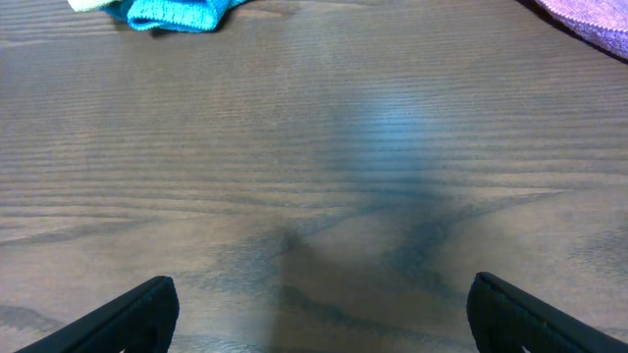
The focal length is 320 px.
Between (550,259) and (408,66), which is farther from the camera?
(408,66)

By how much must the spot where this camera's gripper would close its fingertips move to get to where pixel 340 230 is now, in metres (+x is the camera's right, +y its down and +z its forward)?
(0.015, -0.002, 0.095)

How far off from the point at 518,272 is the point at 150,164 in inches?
9.42

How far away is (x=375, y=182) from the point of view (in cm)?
20.1

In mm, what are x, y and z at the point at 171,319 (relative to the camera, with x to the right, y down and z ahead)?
(-43, 42, 93)

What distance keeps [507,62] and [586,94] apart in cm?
5.4

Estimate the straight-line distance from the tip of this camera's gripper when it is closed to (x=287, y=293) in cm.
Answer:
9.0

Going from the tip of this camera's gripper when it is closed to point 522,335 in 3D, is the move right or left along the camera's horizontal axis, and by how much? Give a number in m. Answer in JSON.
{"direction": "right", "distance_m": 0.047}

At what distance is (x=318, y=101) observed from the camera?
0.232 meters

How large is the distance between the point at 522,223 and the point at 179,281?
0.663 feet

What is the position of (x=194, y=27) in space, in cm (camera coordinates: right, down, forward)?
(-10.2, -12.5, 26.5)

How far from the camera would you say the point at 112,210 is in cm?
21.0

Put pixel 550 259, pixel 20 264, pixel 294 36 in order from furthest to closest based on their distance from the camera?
1. pixel 294 36
2. pixel 20 264
3. pixel 550 259

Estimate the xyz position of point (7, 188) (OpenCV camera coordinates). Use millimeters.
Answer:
(-221, 8, 225)

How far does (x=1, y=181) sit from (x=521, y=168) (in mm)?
356

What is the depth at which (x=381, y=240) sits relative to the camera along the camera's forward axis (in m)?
0.185

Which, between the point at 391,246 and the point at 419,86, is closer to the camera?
the point at 391,246

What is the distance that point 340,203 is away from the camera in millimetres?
197

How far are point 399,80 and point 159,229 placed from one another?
0.194 m

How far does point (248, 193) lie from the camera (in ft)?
0.676

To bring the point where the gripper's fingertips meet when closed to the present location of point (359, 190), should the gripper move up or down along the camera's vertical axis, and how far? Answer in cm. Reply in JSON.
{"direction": "up", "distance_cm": 2.5}

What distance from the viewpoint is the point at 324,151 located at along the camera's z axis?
214 millimetres

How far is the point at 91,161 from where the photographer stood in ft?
0.750

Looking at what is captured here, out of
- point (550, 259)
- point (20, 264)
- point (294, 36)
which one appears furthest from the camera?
point (294, 36)

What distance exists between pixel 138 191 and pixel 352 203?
14.4cm

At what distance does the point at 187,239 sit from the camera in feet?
0.645

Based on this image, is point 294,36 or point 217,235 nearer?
point 217,235
